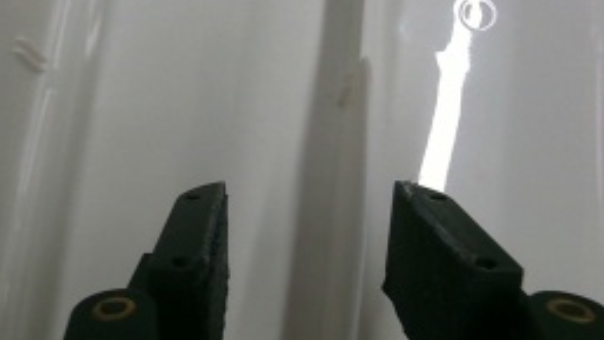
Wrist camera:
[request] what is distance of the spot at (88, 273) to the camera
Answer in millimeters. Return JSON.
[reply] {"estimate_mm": 175}
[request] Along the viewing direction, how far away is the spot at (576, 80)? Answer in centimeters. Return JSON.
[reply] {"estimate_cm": 20.3}
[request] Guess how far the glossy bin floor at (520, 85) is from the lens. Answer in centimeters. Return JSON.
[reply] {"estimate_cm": 20.0}
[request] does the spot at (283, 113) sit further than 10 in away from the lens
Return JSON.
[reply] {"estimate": false}
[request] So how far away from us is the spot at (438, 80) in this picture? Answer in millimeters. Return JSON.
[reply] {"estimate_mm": 197}
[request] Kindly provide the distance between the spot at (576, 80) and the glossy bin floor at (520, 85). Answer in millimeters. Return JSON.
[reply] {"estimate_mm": 22}
